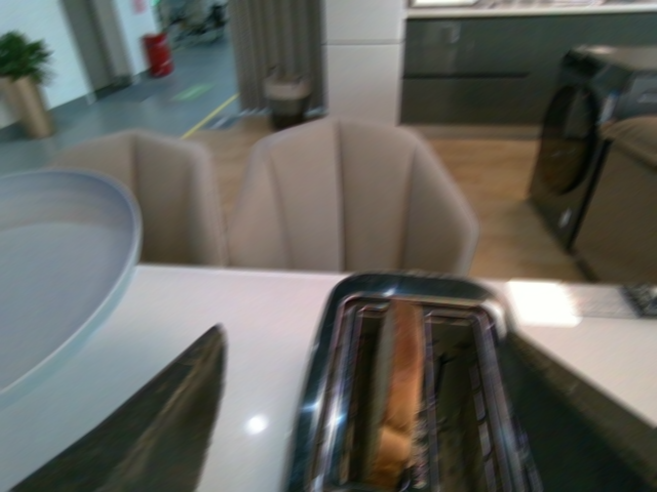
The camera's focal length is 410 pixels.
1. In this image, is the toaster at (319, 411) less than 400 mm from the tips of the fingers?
yes
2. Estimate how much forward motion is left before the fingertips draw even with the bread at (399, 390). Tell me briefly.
79 mm or so.
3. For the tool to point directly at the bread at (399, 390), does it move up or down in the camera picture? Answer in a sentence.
Move the hand down.
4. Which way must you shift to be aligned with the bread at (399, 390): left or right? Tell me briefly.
Right.
